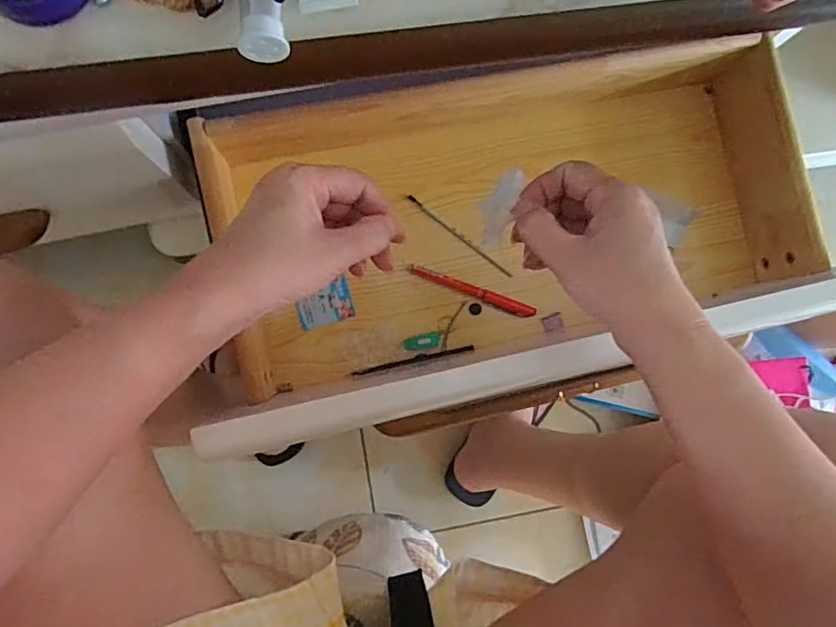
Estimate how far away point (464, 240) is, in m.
0.55
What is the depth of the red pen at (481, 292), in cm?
54.8
